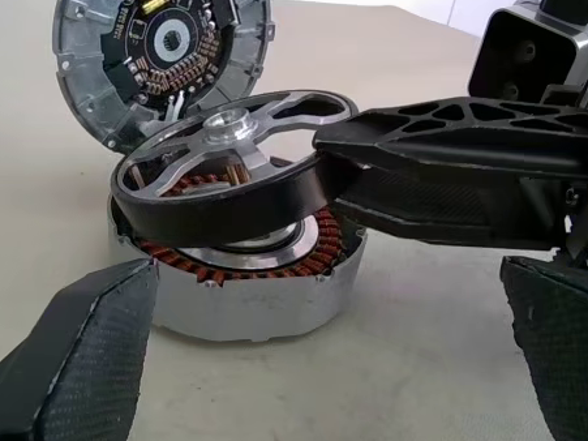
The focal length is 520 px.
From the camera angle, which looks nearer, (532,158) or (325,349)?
(532,158)

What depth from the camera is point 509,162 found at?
0.12m

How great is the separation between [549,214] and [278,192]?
0.247 ft

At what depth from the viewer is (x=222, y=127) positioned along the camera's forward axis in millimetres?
168

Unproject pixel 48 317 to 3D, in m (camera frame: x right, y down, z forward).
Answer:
(-0.034, 0.014, 0.070)

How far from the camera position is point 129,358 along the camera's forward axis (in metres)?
0.08

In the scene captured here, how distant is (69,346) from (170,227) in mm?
74

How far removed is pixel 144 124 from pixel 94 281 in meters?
0.10

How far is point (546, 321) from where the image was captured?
86 mm

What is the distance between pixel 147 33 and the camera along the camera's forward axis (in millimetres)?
158

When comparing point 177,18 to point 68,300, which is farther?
point 177,18

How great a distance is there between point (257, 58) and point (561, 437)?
0.15 metres

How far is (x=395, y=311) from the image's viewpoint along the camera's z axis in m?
0.17

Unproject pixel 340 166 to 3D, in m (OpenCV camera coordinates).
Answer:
(0.012, -0.014, 0.137)

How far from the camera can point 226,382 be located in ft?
0.46

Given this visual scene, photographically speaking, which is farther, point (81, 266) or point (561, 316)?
point (81, 266)

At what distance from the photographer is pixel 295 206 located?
0.13m
